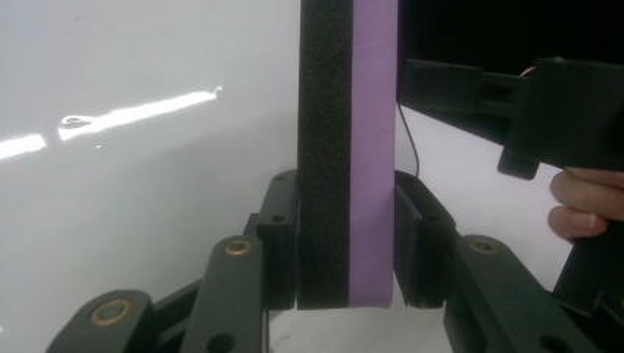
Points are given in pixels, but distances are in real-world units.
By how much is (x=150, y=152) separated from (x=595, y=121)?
0.582 feet

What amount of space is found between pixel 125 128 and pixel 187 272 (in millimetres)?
82

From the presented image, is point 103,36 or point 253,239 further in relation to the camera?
point 103,36

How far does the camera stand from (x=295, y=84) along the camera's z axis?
23.4 centimetres

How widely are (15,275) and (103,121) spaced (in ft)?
0.25

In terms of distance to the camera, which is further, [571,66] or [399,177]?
[399,177]

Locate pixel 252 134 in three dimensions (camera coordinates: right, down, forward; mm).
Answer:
(-38, -27, 207)

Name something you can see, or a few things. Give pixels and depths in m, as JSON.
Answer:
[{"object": "eraser", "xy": [348, 147], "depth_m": 0.080}]

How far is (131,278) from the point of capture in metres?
0.15

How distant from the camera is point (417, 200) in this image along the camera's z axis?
7.6 centimetres

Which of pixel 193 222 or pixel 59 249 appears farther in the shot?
pixel 193 222

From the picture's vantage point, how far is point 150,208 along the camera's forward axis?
6.46 inches

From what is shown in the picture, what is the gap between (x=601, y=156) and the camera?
0.237 feet

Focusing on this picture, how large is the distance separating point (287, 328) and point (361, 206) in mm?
159

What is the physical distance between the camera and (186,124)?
0.597ft

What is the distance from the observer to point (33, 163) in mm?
139

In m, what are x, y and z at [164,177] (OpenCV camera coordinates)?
(-0.079, 0.001, 0.170)

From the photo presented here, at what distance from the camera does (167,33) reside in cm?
18.4
